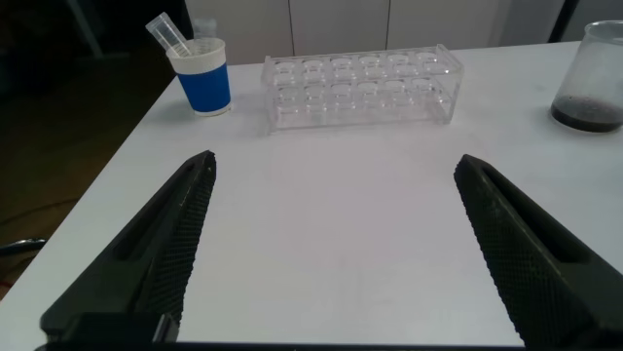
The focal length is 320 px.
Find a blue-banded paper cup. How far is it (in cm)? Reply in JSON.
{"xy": [200, 69], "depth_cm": 40.8}
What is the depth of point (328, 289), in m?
0.242
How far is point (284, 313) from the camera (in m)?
0.230
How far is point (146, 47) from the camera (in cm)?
305.3
